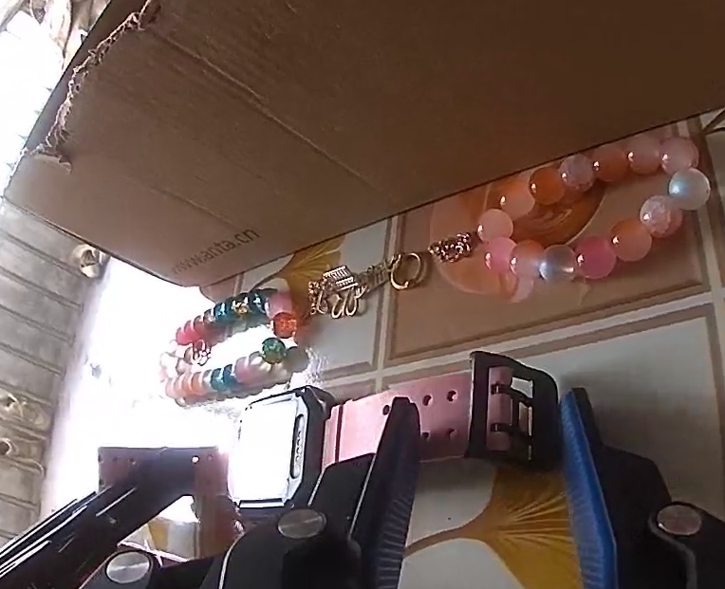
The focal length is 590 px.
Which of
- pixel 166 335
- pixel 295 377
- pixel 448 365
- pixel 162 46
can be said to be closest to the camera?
pixel 162 46

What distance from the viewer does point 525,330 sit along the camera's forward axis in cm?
14.3

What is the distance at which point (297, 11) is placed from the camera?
0.392 ft

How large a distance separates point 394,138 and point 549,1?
0.063m

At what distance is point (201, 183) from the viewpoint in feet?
0.641

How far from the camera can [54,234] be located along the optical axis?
252.3 centimetres

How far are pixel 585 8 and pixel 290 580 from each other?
116 mm

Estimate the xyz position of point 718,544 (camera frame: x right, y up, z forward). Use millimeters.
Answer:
(46, -35, 62)

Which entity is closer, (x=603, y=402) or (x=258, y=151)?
(x=603, y=402)

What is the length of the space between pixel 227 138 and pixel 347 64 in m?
0.052

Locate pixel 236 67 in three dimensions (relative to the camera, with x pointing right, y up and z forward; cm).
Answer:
(-3.4, 5.6, 13.9)

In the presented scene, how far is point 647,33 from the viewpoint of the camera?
0.106 meters

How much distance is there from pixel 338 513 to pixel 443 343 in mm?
83

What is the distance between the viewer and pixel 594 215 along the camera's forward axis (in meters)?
0.139

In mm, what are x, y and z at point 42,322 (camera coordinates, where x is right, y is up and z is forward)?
(-1493, -134, 2412)

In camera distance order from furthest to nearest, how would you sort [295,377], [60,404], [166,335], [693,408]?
[60,404]
[166,335]
[295,377]
[693,408]

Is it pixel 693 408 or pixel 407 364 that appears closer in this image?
pixel 693 408

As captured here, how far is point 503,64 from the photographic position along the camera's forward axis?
0.124m

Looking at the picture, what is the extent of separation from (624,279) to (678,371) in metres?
0.027

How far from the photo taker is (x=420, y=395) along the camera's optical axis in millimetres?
127

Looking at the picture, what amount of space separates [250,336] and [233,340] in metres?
0.014

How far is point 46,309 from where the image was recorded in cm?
243.4

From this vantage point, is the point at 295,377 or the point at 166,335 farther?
the point at 166,335
